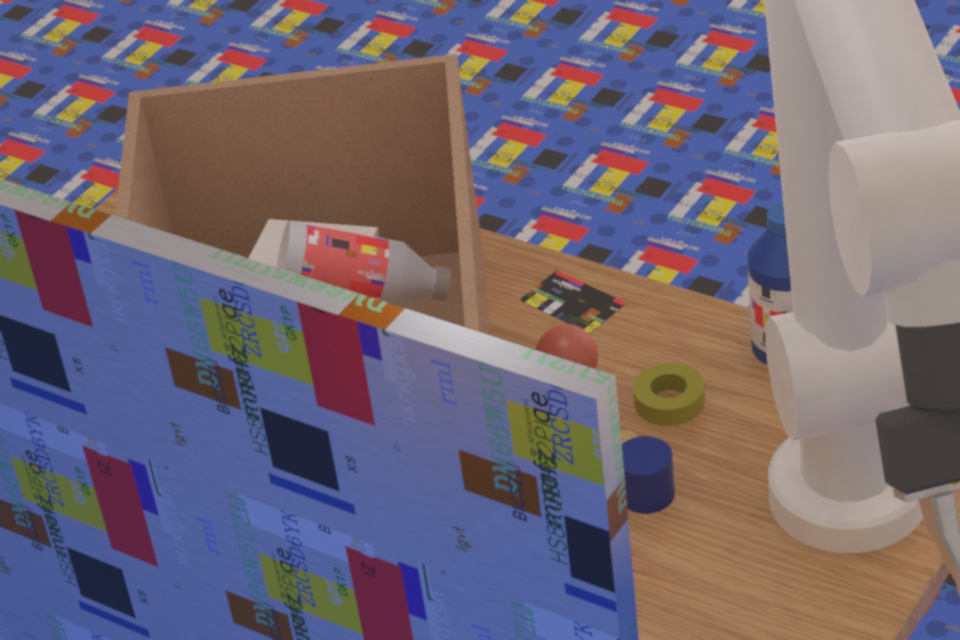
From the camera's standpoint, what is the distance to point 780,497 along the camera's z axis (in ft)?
6.279

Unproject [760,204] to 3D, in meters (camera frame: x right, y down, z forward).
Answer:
(0.423, -0.174, 3.543)

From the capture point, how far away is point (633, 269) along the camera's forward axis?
3454 millimetres

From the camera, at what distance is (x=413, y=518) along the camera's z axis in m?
1.363

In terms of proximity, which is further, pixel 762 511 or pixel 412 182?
pixel 412 182

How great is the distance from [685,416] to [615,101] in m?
1.808

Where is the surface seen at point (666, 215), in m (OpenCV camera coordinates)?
(0.281, -0.158, 3.546)

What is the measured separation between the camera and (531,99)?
3.823 m

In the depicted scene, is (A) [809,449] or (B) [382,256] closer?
(A) [809,449]

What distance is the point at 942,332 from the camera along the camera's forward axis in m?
1.475

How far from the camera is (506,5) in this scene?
13.294ft

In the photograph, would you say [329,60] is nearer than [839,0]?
No

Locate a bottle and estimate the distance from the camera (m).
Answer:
(361, 264), 2.055 m

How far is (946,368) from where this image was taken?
147.9 centimetres

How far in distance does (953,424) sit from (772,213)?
0.543 metres

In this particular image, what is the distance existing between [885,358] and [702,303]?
376 millimetres

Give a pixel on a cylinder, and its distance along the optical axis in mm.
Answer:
(648, 474), 1934 mm

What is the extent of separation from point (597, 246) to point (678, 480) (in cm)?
153.6

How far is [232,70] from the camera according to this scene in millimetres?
3984
